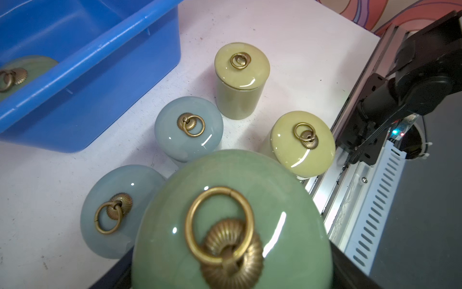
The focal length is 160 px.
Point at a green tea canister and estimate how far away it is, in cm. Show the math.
Location: (225, 200)
Opposite edges: (143, 219), (321, 219)
Span in pixels = 321 - 143 = 178 px
Physical span: about 7.0 cm
Depth = focal length * physical span / span in pixels = 160 * 7.0 / 178 = 6.3 cm
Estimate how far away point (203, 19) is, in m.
0.373
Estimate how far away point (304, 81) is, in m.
0.338
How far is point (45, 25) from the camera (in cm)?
32.7
